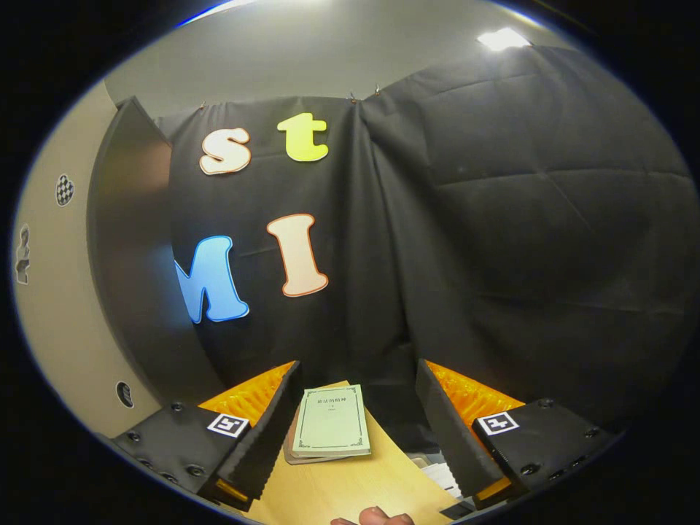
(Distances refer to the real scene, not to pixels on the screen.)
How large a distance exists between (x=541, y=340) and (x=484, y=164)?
1.752 ft

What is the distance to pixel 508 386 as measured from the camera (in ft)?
1.535

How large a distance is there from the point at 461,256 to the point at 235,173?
0.799 m

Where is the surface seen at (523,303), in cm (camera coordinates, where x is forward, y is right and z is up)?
(44.9, 42.7, -11.3)

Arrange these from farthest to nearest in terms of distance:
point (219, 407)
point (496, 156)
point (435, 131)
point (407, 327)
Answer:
point (407, 327), point (435, 131), point (496, 156), point (219, 407)

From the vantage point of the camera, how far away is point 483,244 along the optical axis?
1.738 feet

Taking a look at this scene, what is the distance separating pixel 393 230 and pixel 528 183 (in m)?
0.465

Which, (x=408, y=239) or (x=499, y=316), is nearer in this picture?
(x=499, y=316)

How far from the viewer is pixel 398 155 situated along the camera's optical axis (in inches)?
28.60

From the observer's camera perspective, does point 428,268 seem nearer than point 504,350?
No

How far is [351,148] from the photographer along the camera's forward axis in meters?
0.838

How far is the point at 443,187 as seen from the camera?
1.972 feet

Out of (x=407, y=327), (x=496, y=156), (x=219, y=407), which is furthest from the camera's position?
(x=407, y=327)

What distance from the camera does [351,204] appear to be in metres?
0.820

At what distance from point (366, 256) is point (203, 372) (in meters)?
0.664

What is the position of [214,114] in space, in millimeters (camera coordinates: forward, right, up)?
(642, -565, 695)

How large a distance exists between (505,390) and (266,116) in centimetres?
141.3

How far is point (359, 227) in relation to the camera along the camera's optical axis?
31.86 inches

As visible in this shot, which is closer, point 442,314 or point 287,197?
point 442,314

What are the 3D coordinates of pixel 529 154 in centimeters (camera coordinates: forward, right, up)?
(37.0, 41.9, 29.4)

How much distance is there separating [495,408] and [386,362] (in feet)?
2.662

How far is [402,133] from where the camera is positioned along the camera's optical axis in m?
0.691

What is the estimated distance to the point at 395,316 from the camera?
78.9 centimetres
